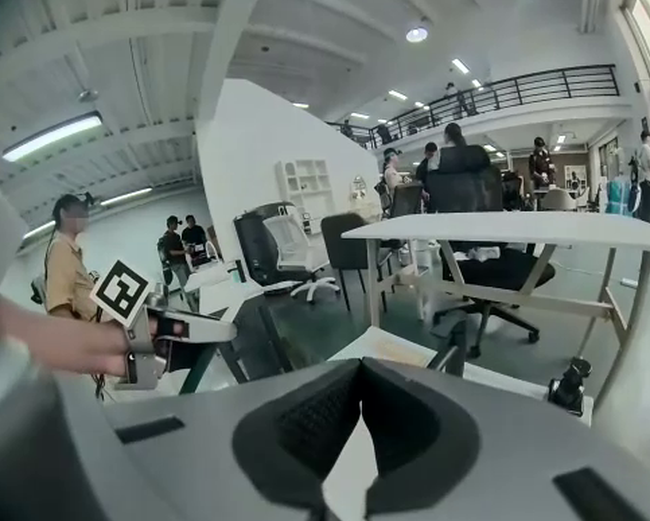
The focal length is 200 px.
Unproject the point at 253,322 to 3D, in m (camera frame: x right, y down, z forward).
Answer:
(-0.628, 0.532, 1.723)

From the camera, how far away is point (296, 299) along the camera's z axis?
218.0 centimetres

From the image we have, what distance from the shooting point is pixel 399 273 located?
1040 mm

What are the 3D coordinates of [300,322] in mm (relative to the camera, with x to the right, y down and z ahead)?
(-214, 526, 1708)

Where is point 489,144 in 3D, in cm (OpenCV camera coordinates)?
(466.6, -348.4, 425.6)

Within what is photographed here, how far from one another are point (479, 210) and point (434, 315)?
0.74 meters

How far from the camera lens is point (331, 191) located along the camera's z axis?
4.04m

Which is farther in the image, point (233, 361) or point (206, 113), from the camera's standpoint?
point (206, 113)

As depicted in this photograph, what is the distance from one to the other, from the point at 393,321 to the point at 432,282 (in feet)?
1.93

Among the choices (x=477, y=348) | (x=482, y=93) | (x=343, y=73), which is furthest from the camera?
(x=343, y=73)

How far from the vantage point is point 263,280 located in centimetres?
248.9

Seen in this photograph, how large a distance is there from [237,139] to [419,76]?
6157mm

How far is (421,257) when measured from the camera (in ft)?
8.06

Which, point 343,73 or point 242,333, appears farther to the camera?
point 343,73

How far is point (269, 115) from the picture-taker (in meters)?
3.22

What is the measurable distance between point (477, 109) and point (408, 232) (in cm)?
635.4

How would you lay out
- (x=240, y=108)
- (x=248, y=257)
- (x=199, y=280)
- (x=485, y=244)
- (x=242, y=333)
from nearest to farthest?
(x=485, y=244) → (x=242, y=333) → (x=199, y=280) → (x=248, y=257) → (x=240, y=108)

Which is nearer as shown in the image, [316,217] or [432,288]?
[432,288]

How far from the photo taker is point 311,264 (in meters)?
1.78

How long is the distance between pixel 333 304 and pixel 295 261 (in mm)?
528

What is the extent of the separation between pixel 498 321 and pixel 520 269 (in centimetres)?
47.8

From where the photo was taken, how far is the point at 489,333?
91.8 cm

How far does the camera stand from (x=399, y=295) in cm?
170.1
